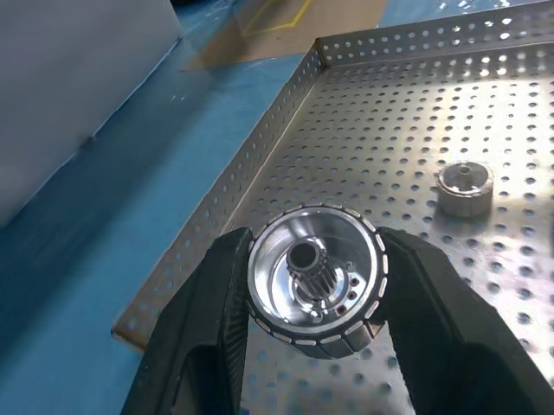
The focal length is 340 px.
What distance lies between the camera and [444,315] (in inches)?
2.51

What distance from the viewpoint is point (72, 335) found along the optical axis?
0.278 meters

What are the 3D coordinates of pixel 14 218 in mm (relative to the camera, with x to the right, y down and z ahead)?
(-363, 13, 456)

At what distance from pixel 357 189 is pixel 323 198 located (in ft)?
0.094

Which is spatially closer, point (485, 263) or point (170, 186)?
point (485, 263)

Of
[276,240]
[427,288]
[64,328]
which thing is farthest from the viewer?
[64,328]

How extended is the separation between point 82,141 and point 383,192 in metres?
0.495

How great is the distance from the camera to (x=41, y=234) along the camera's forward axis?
1.322 ft

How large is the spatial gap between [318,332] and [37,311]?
1.121 ft

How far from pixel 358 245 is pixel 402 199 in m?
0.183

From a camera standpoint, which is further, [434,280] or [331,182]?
[331,182]

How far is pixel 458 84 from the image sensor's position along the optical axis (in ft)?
1.051

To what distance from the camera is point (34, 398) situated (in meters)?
0.250

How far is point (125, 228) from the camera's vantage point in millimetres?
352

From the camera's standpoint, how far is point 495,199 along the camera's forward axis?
229 mm

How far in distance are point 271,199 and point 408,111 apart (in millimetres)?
157

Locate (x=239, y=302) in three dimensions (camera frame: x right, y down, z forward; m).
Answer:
(-0.009, 0.022, 0.080)

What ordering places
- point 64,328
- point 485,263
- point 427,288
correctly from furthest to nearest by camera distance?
point 64,328 > point 485,263 > point 427,288

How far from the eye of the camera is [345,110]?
35.8 centimetres

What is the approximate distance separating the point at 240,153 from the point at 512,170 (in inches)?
8.74

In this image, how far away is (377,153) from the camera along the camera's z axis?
0.299 meters

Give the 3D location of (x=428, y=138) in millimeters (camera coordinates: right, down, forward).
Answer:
(131, -61, 291)

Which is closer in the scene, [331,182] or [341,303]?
[341,303]
